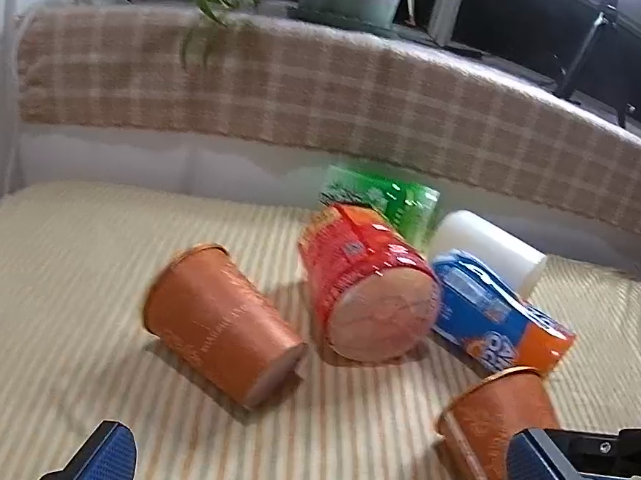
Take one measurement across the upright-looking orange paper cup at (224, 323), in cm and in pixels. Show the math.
Physical size: about 5.9 cm
Opposite edges: (186, 362), (257, 290)
Apparent size = sqrt((257 - 186)^2 + (362 - 290)^2) = 101 px
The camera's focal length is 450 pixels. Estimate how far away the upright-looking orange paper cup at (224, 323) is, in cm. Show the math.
Depth = focal length * physical size / apparent size = 450 * 5.9 / 101 = 26.3 cm
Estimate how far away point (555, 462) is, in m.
0.09
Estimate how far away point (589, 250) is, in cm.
55.2
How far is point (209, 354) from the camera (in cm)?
24.1
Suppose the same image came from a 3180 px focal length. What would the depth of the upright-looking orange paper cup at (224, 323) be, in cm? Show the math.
Depth = focal length * physical size / apparent size = 3180 * 5.9 / 101 = 185.8 cm
